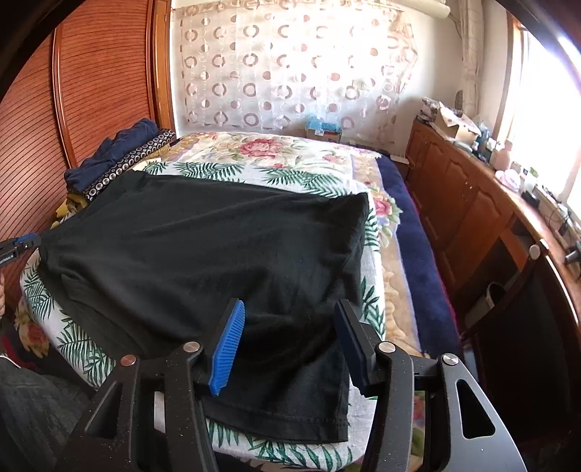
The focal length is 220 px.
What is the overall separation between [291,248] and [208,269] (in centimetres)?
9.7

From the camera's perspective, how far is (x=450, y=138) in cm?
110.5

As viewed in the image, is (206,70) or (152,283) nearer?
(152,283)

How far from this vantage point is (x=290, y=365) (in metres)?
0.168

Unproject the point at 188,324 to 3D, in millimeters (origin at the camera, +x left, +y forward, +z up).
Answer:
(95, 188, -72)

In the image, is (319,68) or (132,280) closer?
(132,280)

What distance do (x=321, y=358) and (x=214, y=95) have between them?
2300mm

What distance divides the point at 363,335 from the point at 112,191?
468mm

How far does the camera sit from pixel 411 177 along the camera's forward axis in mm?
1728

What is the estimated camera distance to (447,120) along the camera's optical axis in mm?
1080

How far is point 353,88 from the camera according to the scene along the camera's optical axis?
1.535 metres

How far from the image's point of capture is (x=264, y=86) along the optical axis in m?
1.630

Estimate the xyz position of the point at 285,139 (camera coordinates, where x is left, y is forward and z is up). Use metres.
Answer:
(0.019, 1.322, 0.687)

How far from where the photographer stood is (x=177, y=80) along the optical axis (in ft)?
5.153

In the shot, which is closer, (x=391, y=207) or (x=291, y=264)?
(x=291, y=264)

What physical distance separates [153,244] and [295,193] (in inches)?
8.86

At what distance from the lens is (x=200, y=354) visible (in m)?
0.071

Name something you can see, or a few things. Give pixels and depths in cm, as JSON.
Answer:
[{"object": "wooden cabinet", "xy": [472, 203], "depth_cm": 91.0}]
